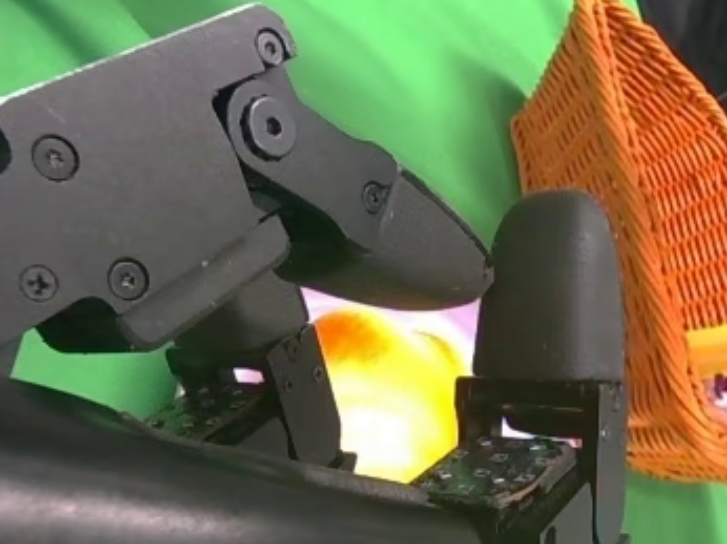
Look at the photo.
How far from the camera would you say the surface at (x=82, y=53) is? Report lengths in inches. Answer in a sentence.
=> The distance between the lens and the surface at (x=82, y=53) is 10.9 in.
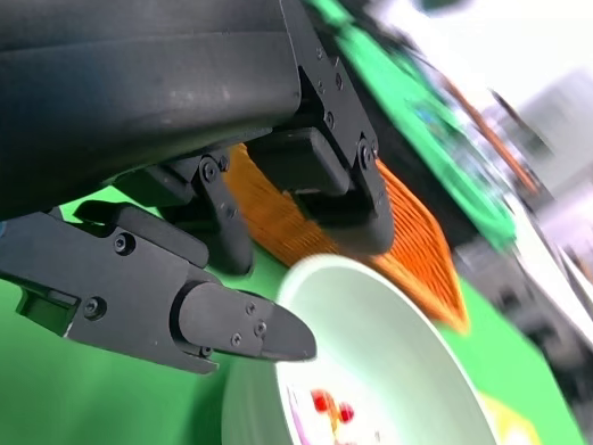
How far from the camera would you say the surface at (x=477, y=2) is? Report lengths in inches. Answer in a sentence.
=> The distance between the lens and the surface at (x=477, y=2) is 63.2 in.
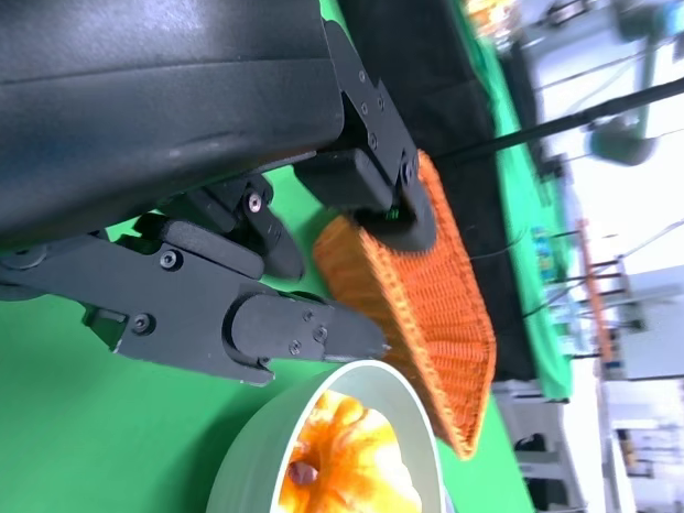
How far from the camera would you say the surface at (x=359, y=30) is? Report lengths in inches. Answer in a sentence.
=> The distance between the lens and the surface at (x=359, y=30) is 30.7 in.
